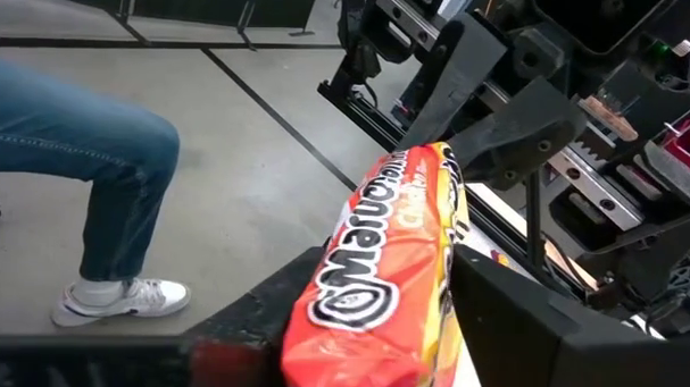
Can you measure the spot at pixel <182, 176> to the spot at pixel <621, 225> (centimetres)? about 153.1 centimetres
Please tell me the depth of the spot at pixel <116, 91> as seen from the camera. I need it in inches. about 65.3 inches
